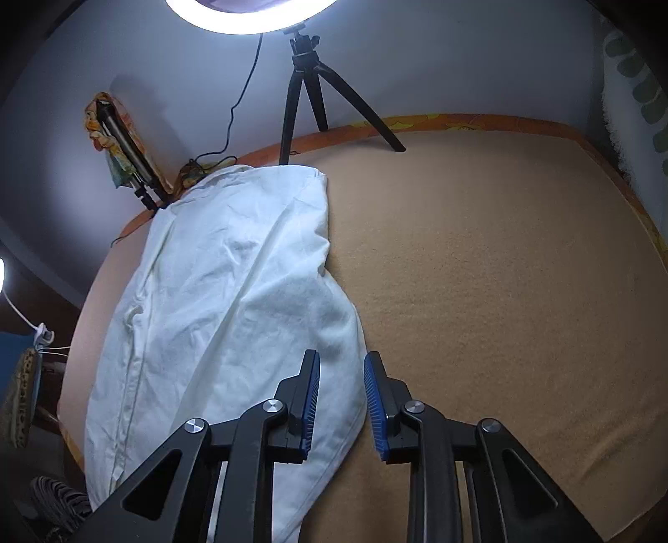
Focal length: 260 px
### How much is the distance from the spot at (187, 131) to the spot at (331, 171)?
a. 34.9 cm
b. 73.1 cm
a

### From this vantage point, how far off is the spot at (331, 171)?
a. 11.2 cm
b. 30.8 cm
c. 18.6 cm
b

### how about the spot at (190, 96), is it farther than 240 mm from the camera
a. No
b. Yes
b

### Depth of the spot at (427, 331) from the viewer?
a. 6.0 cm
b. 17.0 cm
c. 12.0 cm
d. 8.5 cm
b

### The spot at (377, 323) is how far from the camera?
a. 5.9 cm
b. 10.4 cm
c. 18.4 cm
c

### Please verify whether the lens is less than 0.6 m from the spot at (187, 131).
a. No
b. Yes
b

